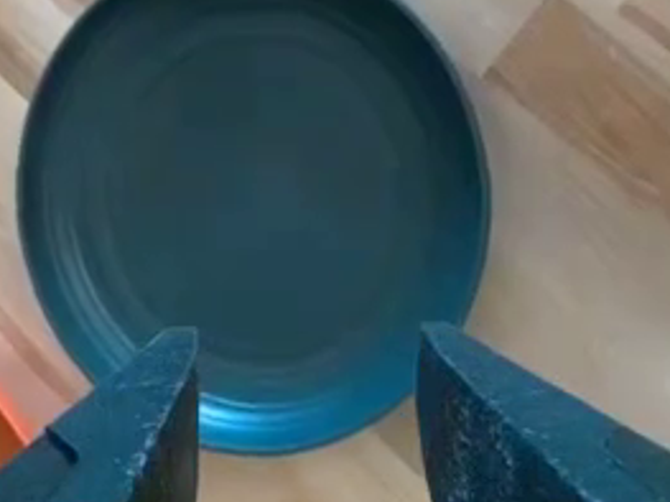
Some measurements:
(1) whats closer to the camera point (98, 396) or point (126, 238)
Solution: Point (98, 396)
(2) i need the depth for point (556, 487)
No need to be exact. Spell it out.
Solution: Seventy millimetres
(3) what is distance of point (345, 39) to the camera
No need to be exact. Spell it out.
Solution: Three hundred ten millimetres
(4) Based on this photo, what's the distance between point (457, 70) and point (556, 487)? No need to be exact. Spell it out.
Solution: Two hundred fifty-eight millimetres
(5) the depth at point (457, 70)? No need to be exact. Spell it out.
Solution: Three hundred twelve millimetres
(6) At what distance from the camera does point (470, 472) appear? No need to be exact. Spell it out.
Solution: Eighty-seven millimetres
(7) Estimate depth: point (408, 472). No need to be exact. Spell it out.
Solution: Three hundred thirty-six millimetres
